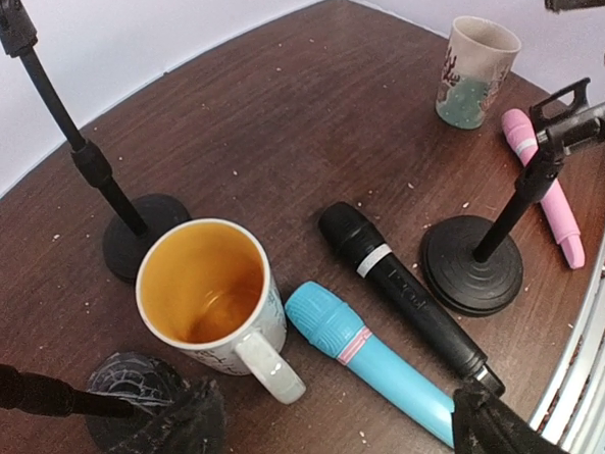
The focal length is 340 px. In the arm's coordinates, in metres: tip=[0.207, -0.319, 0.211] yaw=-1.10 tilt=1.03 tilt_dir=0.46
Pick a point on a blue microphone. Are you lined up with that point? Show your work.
Blue microphone: pixel (320, 315)
Where the gripper would land if lowered straight down: (331, 420)
Error right in the picture: about -0.011 m
Error up in the picture: about 0.081 m
Picture right, in the arm's axes = (cos(yaw), sin(yaw)) = (cos(-1.10), sin(-1.10)) = (0.454, -0.891)
Picture up, in the arm's axes = (-sin(yaw), cos(yaw)) = (0.891, 0.454)
Move = error right * picture right + error up * picture up = -0.011 * (0.454, -0.891) + 0.081 * (0.891, 0.454) = (0.067, 0.047) m
New position = tip + move = (0.207, -0.319) + (0.067, 0.047) = (0.274, -0.272) m
Distance to move = sqrt(0.067^2 + 0.047^2) = 0.082 m
Lined up (within 0.02 m)? 0.082 >= 0.02, so no
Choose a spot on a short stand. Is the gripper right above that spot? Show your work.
Short stand: pixel (472, 267)
Where the gripper would land if lowered straight down: (331, 420)
Error right in the picture: about 0.135 m
Error up in the picture: about 0.135 m
Picture right, in the arm's axes = (cos(yaw), sin(yaw)) = (cos(-1.10), sin(-1.10)) = (0.454, -0.891)
Picture up, in the arm's axes = (-sin(yaw), cos(yaw)) = (0.891, 0.454)
Move = error right * picture right + error up * picture up = 0.135 * (0.454, -0.891) + 0.135 * (0.891, 0.454) = (0.182, -0.059) m
New position = tip + move = (0.207, -0.319) + (0.182, -0.059) = (0.389, -0.378) m
Distance to move = sqrt(0.182^2 + (-0.059)^2) = 0.191 m
Lined up (within 0.02 m)? 0.191 >= 0.02, so no
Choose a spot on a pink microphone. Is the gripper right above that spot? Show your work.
Pink microphone: pixel (517, 127)
Where the gripper would land if lowered straight down: (331, 420)
Error right in the picture: about 0.247 m
Error up in the picture: about 0.332 m
Picture right, in the arm's axes = (cos(yaw), sin(yaw)) = (cos(-1.10), sin(-1.10)) = (0.454, -0.891)
Picture up, in the arm's axes = (-sin(yaw), cos(yaw)) = (0.891, 0.454)
Move = error right * picture right + error up * picture up = 0.247 * (0.454, -0.891) + 0.332 * (0.891, 0.454) = (0.408, -0.069) m
New position = tip + move = (0.207, -0.319) + (0.408, -0.069) = (0.615, -0.388) m
Distance to move = sqrt(0.408^2 + (-0.069)^2) = 0.414 m
Lined up (within 0.02 m)? 0.414 >= 0.02, so no
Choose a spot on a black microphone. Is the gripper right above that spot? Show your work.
Black microphone: pixel (354, 239)
Where the gripper would land if lowered straight down: (331, 420)
Error right in the picture: about 0.017 m
Error up in the picture: about 0.153 m
Picture right, in the arm's axes = (cos(yaw), sin(yaw)) = (cos(-1.10), sin(-1.10)) = (0.454, -0.891)
Picture up, in the arm's axes = (-sin(yaw), cos(yaw)) = (0.891, 0.454)
Move = error right * picture right + error up * picture up = 0.017 * (0.454, -0.891) + 0.153 * (0.891, 0.454) = (0.144, 0.054) m
New position = tip + move = (0.207, -0.319) + (0.144, 0.054) = (0.351, -0.265) m
Distance to move = sqrt(0.144^2 + 0.054^2) = 0.154 m
Lined up (within 0.02 m)? 0.154 >= 0.02, so no
